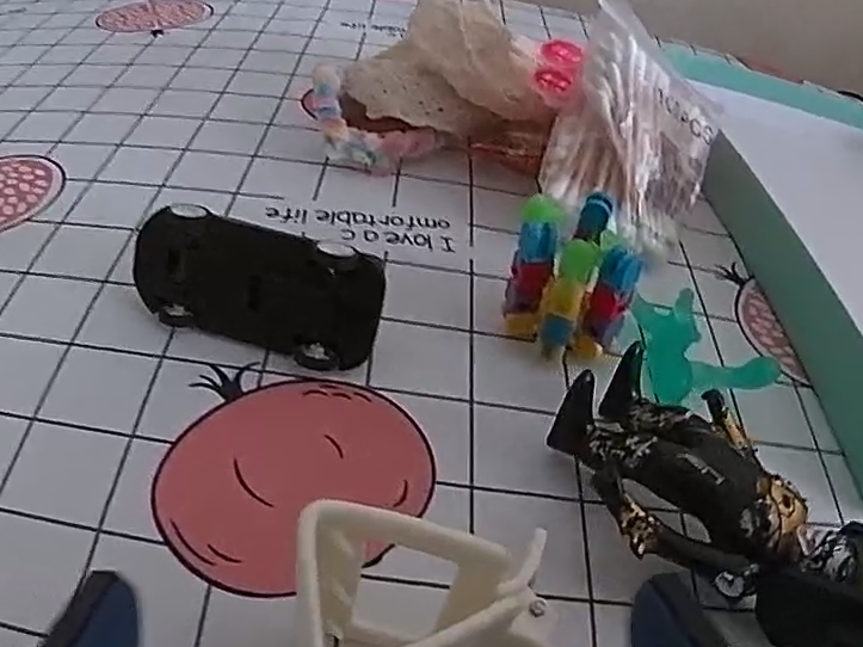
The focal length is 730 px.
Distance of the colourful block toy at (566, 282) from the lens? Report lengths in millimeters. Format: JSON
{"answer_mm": 201}

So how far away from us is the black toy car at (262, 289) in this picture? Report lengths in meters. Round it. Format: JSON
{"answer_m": 0.20}

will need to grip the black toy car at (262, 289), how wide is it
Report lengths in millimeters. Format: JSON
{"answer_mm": 34}

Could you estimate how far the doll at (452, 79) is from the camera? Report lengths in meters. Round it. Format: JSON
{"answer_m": 0.27}

